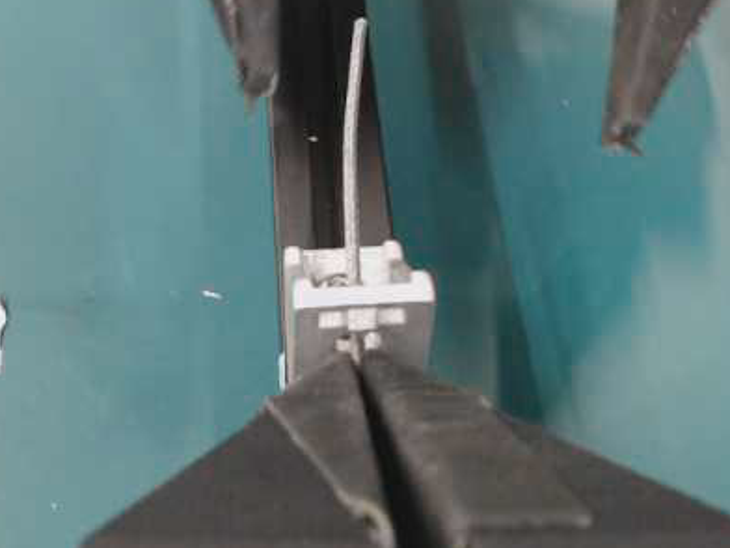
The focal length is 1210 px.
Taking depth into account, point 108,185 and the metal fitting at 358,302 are 3.9 inches apart.
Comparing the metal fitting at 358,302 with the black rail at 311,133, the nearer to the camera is the metal fitting.
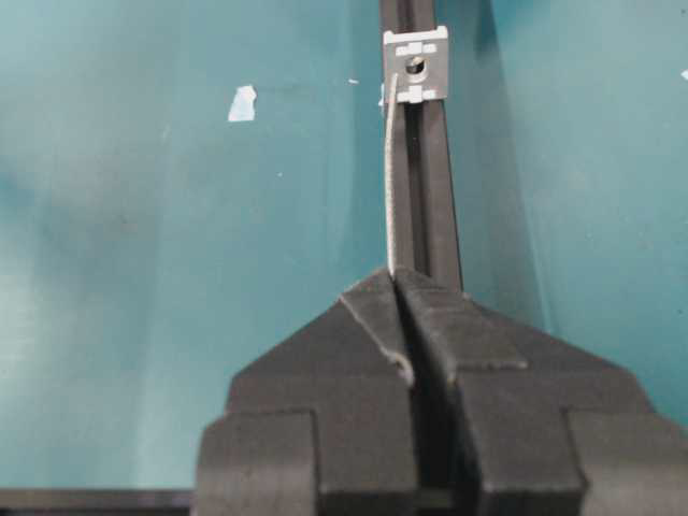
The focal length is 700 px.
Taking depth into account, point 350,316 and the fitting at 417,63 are 5.0 inches apart.
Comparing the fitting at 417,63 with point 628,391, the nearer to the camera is point 628,391.
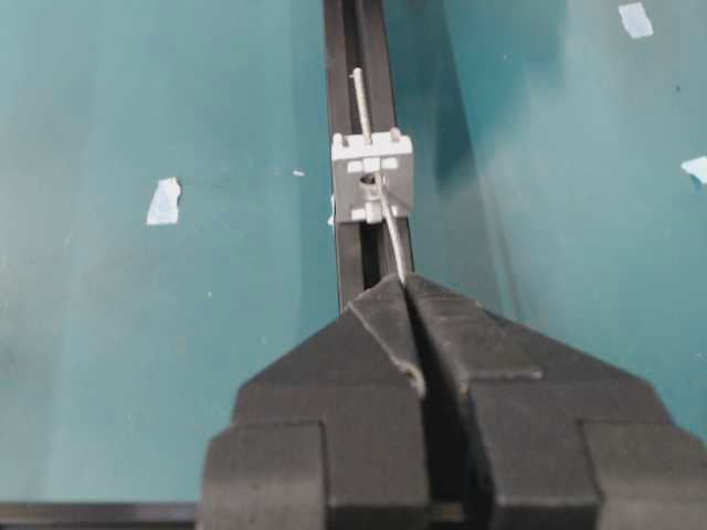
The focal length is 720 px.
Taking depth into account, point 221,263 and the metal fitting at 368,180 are 2.9 inches apart.
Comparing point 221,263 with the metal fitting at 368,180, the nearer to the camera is the metal fitting at 368,180.
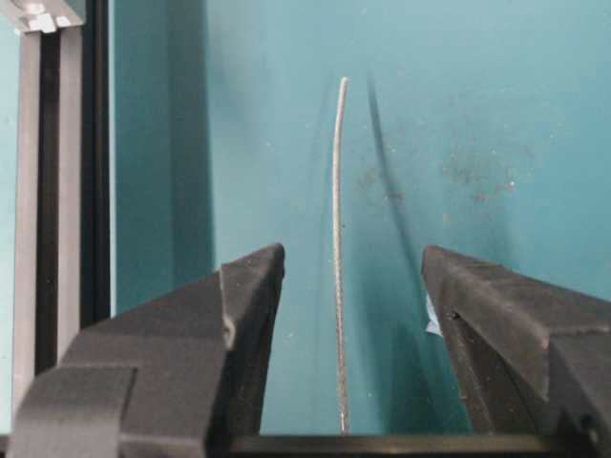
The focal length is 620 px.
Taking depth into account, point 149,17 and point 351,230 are 4.2 inches apart.
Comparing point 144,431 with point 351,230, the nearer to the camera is point 144,431.
